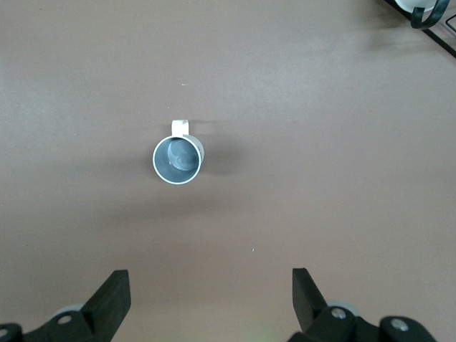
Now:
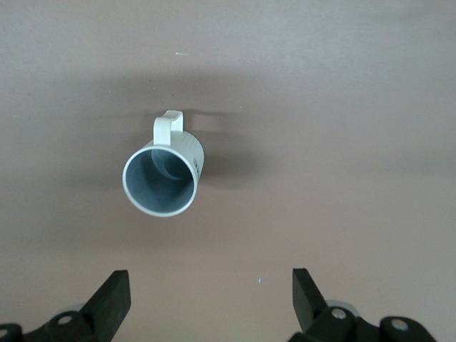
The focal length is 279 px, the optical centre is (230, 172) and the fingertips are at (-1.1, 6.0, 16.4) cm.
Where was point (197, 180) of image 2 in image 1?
[201, 161]
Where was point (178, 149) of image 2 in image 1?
[188, 137]
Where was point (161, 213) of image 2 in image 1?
[175, 182]
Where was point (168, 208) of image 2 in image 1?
[180, 179]
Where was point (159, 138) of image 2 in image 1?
[176, 131]
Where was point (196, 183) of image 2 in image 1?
[200, 163]
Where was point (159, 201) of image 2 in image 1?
[174, 174]
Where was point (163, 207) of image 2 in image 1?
[176, 178]
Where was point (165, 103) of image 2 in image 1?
[175, 116]
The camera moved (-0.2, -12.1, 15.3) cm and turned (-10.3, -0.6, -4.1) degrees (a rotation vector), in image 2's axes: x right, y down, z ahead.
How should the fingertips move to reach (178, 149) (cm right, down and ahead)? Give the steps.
In image 1: (188, 137)
Lens distortion: small
Without the rotation = (188, 137) rotated by (10.3, 0.6, 4.1) degrees = (194, 81)
Shift in y = 81 − 149 = -68 px
Pixels from centre = 81 − 172 = -91 px
Depth = (focal length × move down − pixels from centre × move ahead) / shift = (279 × (-12.1) − (-91) × 15.3) / (-68) = (-3375.9 − (-1392.3)) / (-68) = -1983.6 / (-68) = 29.2 cm
Right of the camera = (x − centre x) × depth / focal length = (178 − 230) × 29.2 / 279 = -5.4 cm
Down from the camera = (y − centre y) × depth / focal length = (149 − 172) × 29.2 / 279 = -2.4 cm
From the fingertips = (right, down, depth) − fingertips = (-5.4, -2.4, 29.2) − (-1.1, 6.0, 16.4) = (-4.3, -8.4, 12.8) cm
Between the fingers? no
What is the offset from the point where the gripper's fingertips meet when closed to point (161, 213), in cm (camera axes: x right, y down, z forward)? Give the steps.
In image 1: (175, 182)
Lens distortion: small
Without the rotation = (175, 182) rotated by (10.3, 0.6, 4.1) degrees = (179, 128)
Shift in y = 128 − 213 = -85 px
Pixels from centre = 128 − 172 = -44 px
Depth = (focal length × move down − pixels from centre × move ahead) / shift = (279 × (-12.1) − (-44) × 15.3) / (-85) = (-3375.9 − (-673.2)) / (-85) = -2702.7 / (-85) = 31.8 cm
Right of the camera = (x − centre x) × depth / focal length = (161 − 230) × 31.8 / 279 = -7.9 cm
Down from the camera = (y − centre y) × depth / focal length = (213 − 172) × 31.8 / 279 = 4.7 cm
From the fingertips = (right, down, depth) − fingertips = (-7.9, 4.7, 31.8) − (-1.1, 6.0, 16.4) = (-6.8, -1.3, 15.4) cm
Between the fingers? no
